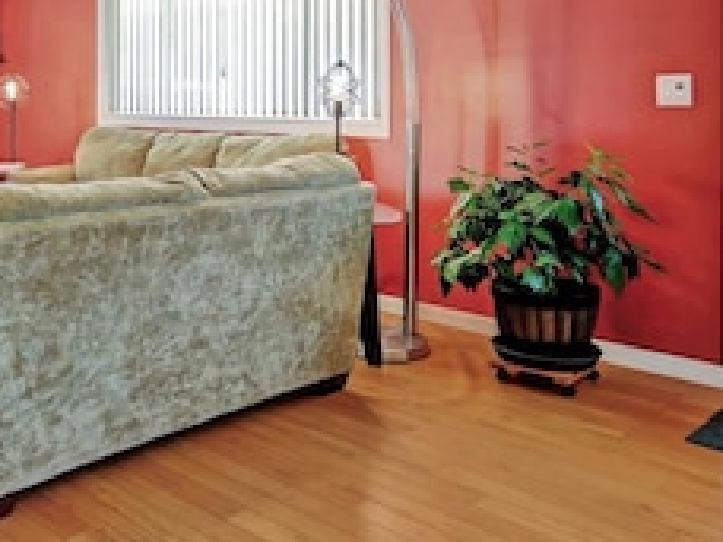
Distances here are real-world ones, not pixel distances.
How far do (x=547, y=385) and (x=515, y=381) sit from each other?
12 cm

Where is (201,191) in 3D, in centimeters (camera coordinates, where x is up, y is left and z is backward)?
(27, 54, -272)

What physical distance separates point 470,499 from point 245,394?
84 cm

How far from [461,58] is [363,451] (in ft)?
7.11

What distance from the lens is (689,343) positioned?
3.97 metres

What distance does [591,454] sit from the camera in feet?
10.5

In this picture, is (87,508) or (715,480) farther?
(715,480)

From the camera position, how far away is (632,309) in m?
4.07

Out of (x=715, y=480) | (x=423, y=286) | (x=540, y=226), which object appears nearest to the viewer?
(x=715, y=480)

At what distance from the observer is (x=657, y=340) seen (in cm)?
404

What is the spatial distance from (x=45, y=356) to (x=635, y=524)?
5.70 ft

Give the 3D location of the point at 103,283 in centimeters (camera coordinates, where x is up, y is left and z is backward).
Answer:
(-3, 77, -243)

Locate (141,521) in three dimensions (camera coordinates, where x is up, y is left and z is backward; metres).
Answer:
(-0.69, 0.65, -2.48)

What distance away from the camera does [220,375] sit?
9.82 ft

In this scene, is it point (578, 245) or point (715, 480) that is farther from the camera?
point (578, 245)

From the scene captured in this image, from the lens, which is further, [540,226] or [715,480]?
[540,226]

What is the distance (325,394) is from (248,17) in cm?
280

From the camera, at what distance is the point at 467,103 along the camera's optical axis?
14.2 feet

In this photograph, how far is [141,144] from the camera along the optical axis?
526cm

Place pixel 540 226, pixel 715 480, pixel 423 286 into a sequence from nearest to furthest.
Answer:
pixel 715 480 → pixel 540 226 → pixel 423 286

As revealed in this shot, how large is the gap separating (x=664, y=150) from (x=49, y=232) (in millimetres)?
2702

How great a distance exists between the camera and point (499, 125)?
4.26 metres

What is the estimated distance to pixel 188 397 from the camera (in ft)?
9.49
